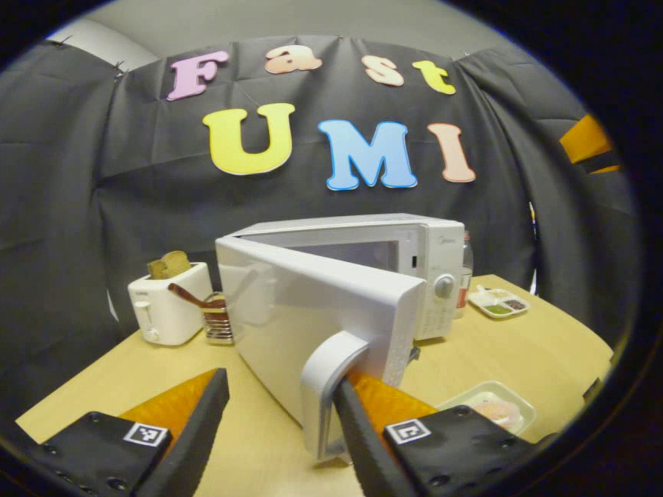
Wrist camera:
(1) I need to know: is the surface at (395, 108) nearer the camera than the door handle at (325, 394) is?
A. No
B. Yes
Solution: A.
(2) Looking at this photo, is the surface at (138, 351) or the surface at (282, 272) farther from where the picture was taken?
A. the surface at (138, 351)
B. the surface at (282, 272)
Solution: A.
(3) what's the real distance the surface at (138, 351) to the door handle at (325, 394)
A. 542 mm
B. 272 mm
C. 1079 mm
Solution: A.
